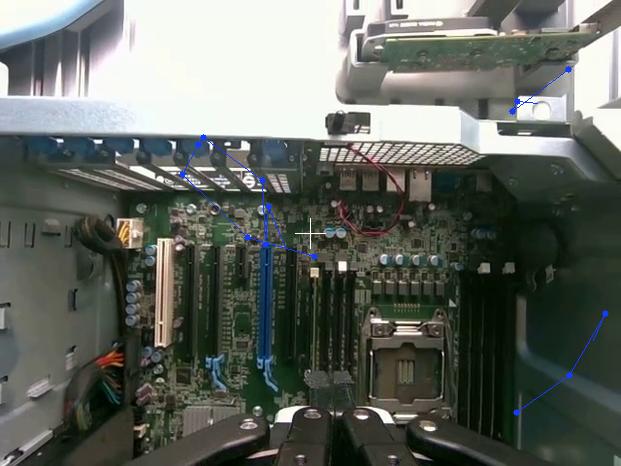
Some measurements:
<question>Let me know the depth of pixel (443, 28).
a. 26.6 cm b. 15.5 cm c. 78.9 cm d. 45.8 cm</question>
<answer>a</answer>
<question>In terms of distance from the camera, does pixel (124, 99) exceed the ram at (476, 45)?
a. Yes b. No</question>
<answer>b</answer>
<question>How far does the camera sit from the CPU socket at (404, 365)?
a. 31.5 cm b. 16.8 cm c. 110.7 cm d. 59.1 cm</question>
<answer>a</answer>
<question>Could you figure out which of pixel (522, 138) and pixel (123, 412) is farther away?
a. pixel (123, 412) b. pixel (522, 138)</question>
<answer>a</answer>
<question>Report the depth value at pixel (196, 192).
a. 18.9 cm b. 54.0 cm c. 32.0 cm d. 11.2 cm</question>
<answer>c</answer>
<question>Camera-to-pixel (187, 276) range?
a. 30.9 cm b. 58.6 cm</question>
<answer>a</answer>
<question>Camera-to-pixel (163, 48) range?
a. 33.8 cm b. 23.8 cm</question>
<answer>a</answer>
